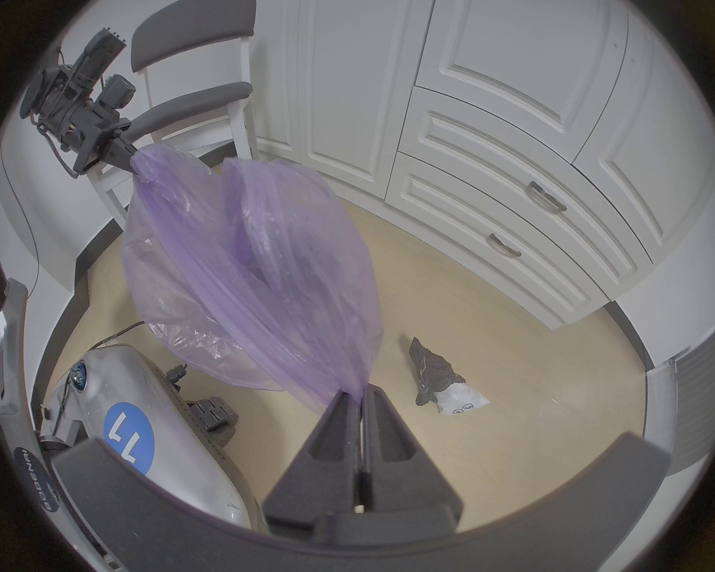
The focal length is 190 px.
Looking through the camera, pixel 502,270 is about 52.8cm away.
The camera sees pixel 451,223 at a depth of 53.8cm.
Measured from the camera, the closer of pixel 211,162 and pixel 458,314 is pixel 458,314.
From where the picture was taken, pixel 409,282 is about 56.7cm away.
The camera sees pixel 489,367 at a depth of 45.3cm.
